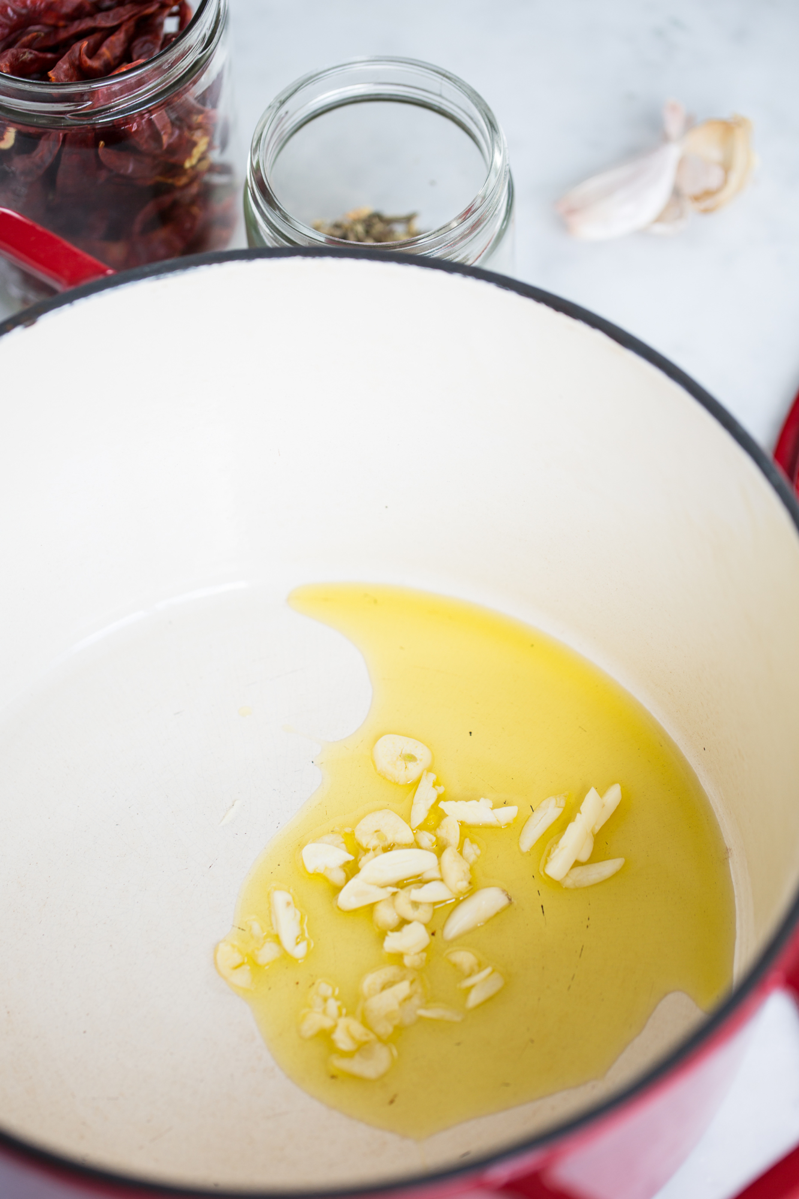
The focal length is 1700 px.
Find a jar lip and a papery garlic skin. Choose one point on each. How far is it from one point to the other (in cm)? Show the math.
Jar lip: at (379, 93), depth ≈ 43.2 cm
Papery garlic skin: at (663, 180), depth ≈ 43.7 cm
Offset across the image ≈ 7.6 cm
Depth offset = 43.7 - 43.2 = 0.5 cm
Total distance = sqrt(offset across the image^2 + depth offset^2) = sqrt(7.6^2 + 0.5^2) = 7.6 cm
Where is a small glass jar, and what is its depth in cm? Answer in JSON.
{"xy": [382, 163], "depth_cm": 45.2}
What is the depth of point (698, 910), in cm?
35.6
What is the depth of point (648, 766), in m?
0.38
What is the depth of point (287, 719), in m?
0.39
